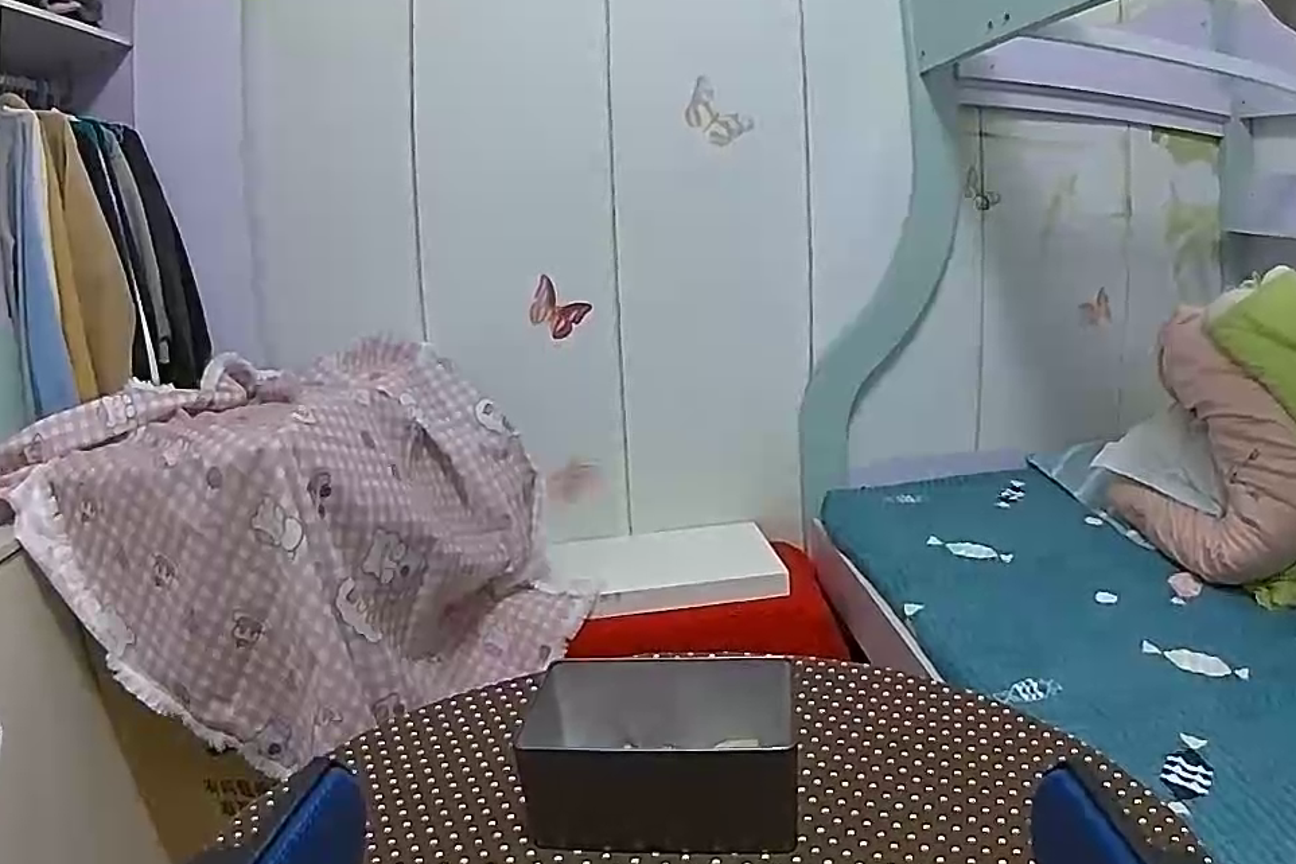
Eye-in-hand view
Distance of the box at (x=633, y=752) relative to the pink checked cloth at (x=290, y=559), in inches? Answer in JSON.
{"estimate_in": 27.4}

